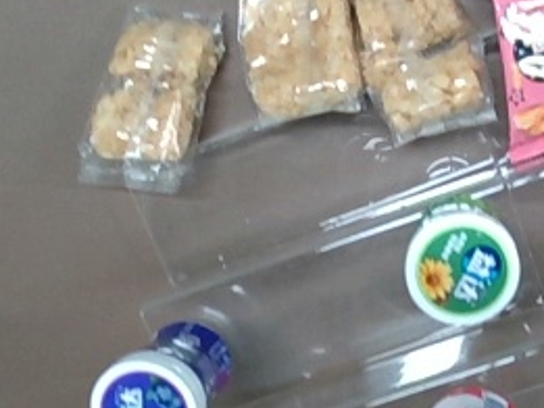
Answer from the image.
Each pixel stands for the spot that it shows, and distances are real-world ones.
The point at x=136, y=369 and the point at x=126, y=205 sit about 19.1 cm from each other.
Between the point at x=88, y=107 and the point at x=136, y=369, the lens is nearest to the point at x=136, y=369.
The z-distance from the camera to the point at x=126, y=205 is 58.4 cm.
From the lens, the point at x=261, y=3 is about 52.6 cm away.
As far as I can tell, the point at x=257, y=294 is 57.0 cm from the camera.
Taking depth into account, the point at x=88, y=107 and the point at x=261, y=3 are 14.1 cm apart.
